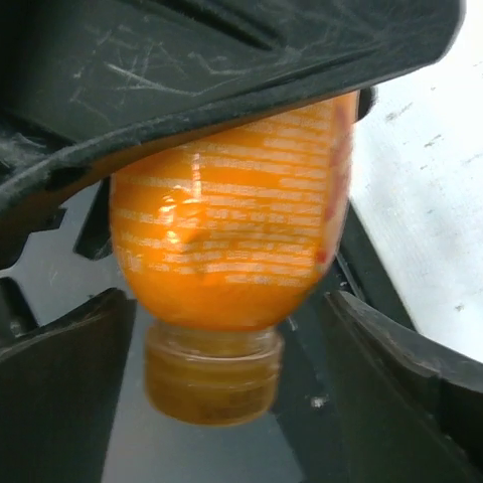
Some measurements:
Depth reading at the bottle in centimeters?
9.8 cm.

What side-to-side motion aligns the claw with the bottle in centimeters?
Right 0.2 cm.

